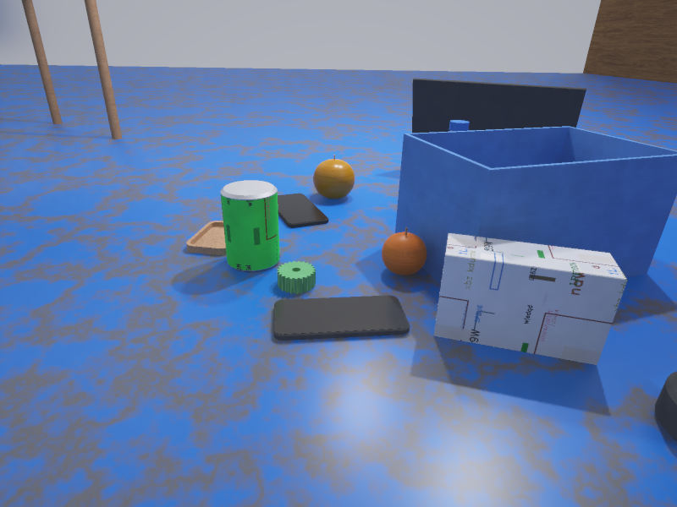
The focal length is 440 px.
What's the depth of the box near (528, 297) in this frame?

42.9 centimetres

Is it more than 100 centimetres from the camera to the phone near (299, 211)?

No

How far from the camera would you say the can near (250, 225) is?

56.3 centimetres

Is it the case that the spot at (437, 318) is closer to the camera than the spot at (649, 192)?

Yes

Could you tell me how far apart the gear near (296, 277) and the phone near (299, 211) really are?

26.8 centimetres

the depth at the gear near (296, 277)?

54.4 centimetres

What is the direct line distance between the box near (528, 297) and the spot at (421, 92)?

68.9 centimetres

